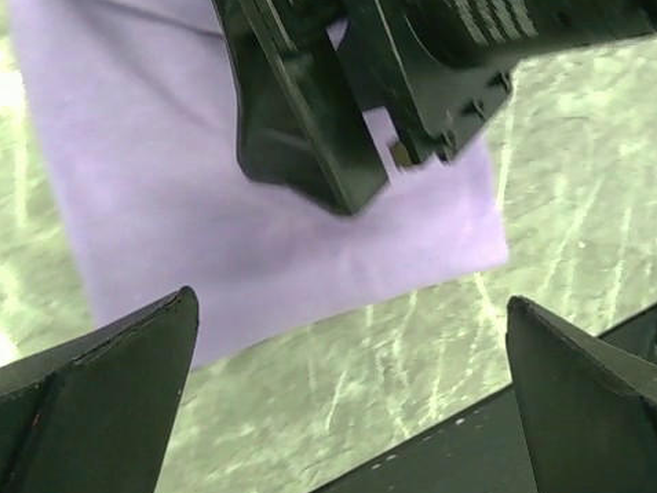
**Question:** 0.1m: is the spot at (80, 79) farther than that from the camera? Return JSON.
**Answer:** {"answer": true}

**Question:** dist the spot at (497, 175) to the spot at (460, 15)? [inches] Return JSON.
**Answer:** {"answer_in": 8.7}

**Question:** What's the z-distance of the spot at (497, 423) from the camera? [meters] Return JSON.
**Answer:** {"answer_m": 0.359}

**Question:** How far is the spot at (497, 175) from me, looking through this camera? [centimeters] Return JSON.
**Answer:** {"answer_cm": 33.2}

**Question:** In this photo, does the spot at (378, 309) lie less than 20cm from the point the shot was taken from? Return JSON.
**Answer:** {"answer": false}

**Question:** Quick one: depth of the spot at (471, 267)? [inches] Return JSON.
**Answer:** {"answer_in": 13.0}

